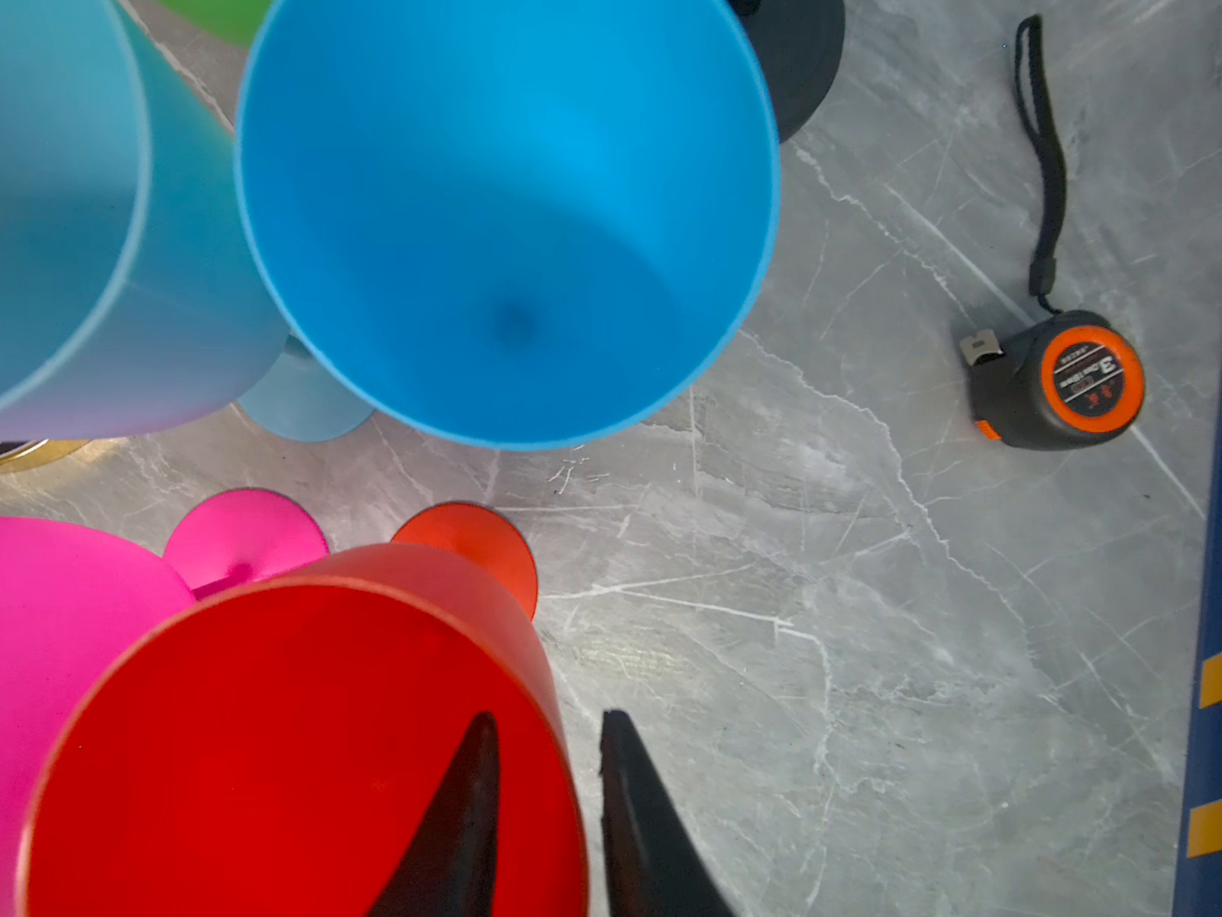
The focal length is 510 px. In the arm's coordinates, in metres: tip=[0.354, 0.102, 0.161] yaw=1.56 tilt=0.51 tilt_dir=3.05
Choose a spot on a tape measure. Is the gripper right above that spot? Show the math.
Tape measure: at (1056, 380)
Spot straight below the gripper: (530, 571)
Offset right in the image ~ 0.230 m
Offset up in the image ~ 0.080 m
Image right, in the arm's axes = (cos(yaw), sin(yaw)) = (cos(1.56), sin(1.56)) = (0.011, 1.000)
Image up, in the arm's axes = (-sin(yaw), cos(yaw)) = (-1.000, 0.011)
Move = offset right * image right + offset up * image up = 0.230 * (0.011, 1.000) + 0.080 * (-1.000, 0.011) = (-0.077, 0.231) m
Goal = tip + move = (0.354, 0.102) + (-0.077, 0.231) = (0.277, 0.333) m
Distance to move = sqrt((-0.077)**2 + 0.231**2) = 0.243 m
Lined up (within 0.02 m)? 0.243 >= 0.02, so no
